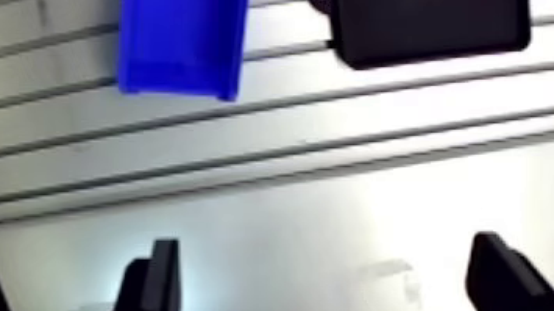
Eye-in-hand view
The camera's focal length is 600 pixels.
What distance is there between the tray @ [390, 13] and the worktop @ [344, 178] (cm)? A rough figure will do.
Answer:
It comes to 17 cm.
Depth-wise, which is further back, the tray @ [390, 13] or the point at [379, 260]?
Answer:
The point at [379, 260] is the farther one.
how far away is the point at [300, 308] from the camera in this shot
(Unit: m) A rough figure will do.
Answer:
It's about 0.65 m away.
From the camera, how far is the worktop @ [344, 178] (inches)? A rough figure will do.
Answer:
The worktop @ [344, 178] sits about 24 in away.
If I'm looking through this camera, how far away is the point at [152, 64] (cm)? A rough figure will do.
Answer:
Its depth is about 54 cm.
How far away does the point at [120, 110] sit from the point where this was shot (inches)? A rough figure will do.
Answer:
I'd say 22 in.
